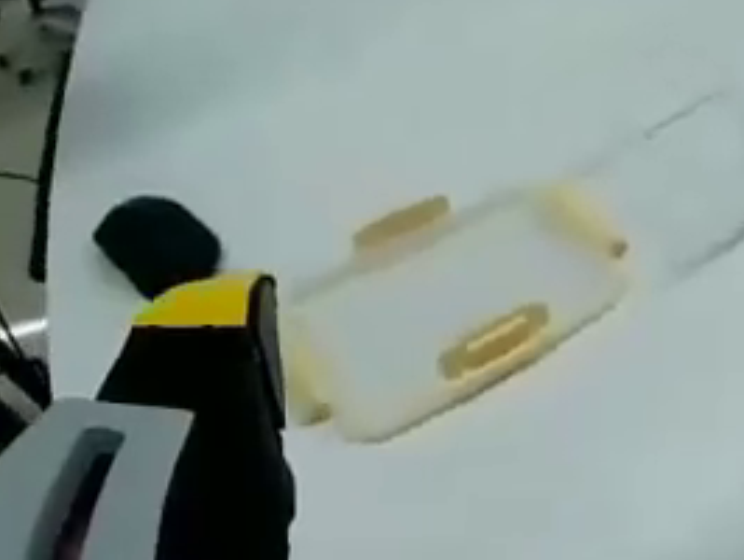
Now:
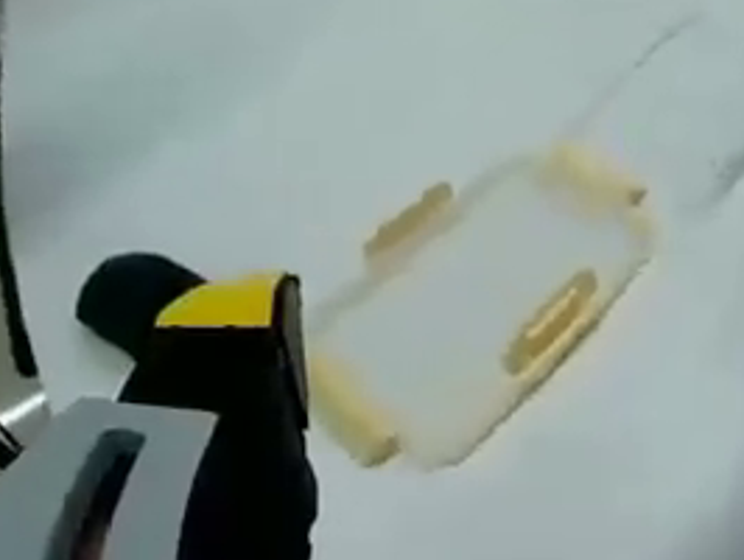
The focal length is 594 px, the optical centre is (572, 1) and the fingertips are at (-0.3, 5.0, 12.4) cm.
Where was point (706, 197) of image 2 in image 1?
[690, 259]
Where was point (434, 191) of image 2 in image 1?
[432, 202]
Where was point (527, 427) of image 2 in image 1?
[457, 425]
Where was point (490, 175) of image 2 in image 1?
[494, 199]
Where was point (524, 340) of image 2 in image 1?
[463, 350]
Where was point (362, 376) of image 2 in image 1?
[316, 345]
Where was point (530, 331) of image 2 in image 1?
[470, 344]
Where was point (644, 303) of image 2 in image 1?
[596, 346]
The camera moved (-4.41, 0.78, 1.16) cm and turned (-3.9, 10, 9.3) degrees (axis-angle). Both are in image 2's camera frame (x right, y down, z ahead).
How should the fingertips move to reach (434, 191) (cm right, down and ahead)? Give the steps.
Match in image 1: (432, 202)
Lens distortion: significant, but it mostly cancels in the depth
With the camera's turn undone = (432, 202) rotated by (3.9, -10, -9.3) degrees = (355, 196)
Shift in x = 355 - 434 = -79 px
Pixels from centre = 355 - 572 = -217 px
Depth = (focal length × move right - pixels from centre × move ahead) / shift = (594 × (-4.41) - (-217) × 1.16) / (-79) = (-2619.54 - (-251.72)) / (-79) = -2367.82 / (-79) = 30.0 cm
Right of the camera ≈ -7.3 cm
Down from the camera ≈ 10.1 cm
From the fingertips = (right, down, depth) - fingertips = (-7.3, 10.1, 30.0) - (-0.3, 5.0, 12.4) = (-7.0, 5.1, 17.6) cm
Between the fingers? no
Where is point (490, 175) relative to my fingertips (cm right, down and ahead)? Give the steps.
Match in image 1: (494, 199)
Lens distortion: small
With the camera's turn undone = (494, 199) rotated by (3.9, -10, -9.3) degrees = (419, 179)
Shift in x = 419 - 490 = -71 px
Pixels from centre = 419 - 572 = -153 px
Depth = (focal length × move right - pixels from centre × move ahead) / shift = (594 × (-4.41) - (-153) × 1.16) / (-71) = (-2619.54 - (-177.48)) / (-71) = -2442.06 / (-71) = 34.4 cm
Right of the camera ≈ -4.9 cm
Down from the camera ≈ 10.4 cm
From the fingertips = (right, down, depth) - fingertips = (-4.9, 10.4, 34.4) - (-0.3, 5.0, 12.4) = (-4.6, 5.4, 22.0) cm
Between the fingers? no
